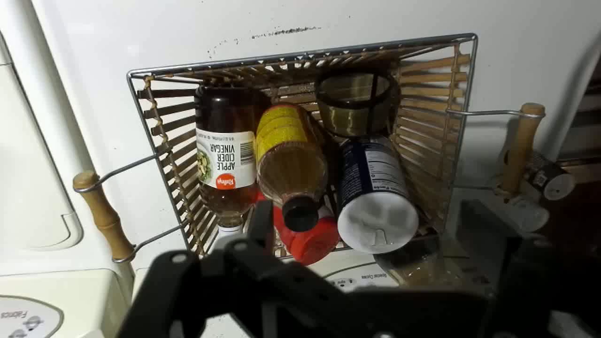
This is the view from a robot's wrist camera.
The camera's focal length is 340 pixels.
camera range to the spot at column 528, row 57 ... 0.332 metres
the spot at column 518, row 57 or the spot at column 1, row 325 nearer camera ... The spot at column 518, row 57
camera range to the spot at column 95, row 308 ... 0.410 metres
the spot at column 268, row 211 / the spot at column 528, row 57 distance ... 0.323 metres
